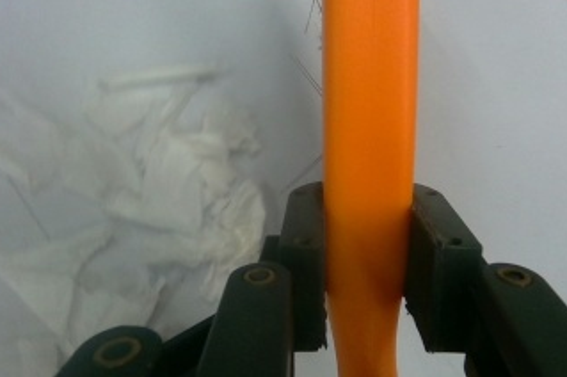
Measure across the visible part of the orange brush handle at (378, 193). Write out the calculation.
Actual span ≈ 2.0 cm
Edges: (326, 193), (411, 193)
Apparent span = 411 − 326 = 85 px
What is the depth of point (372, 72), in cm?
8.5
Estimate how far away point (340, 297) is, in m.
0.095
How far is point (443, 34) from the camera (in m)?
0.204
